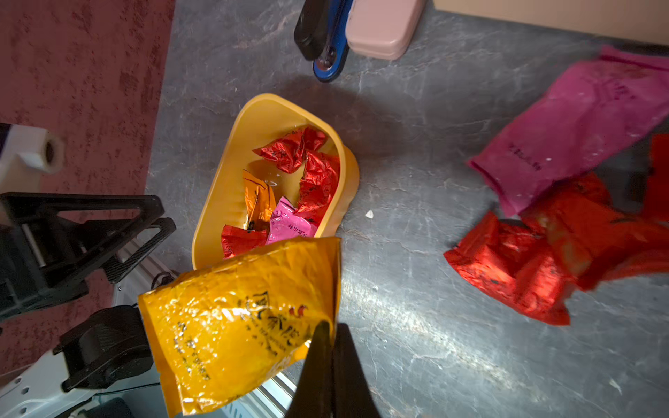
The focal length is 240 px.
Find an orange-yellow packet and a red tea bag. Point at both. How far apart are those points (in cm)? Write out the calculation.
Orange-yellow packet: pixel (231, 321), depth ≈ 8.4 cm
Red tea bag: pixel (319, 180), depth ≈ 25.5 cm
Difference across the image ≈ 6.9 cm
Depth difference = 25.5 - 8.4 = 17.1 cm
Straight-line distance = √(difference across the image² + depth difference²) = √(6.9² + 17.1²) = 18.4 cm
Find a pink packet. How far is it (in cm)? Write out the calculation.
Pixel: (605, 103)
Edges: (552, 85), (600, 162)
Size in the image = √((600 - 552)² + (162 - 85)²) = 91 px
Actual size ≈ 6.3 cm
Depth = focal length · actual size / size in the image = 240 · 6.3 / 91 = 16.6 cm
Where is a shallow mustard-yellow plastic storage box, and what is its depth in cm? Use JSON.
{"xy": [268, 118], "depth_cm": 29.0}
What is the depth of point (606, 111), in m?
0.154
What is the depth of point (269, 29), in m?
0.342
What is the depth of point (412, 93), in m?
0.244
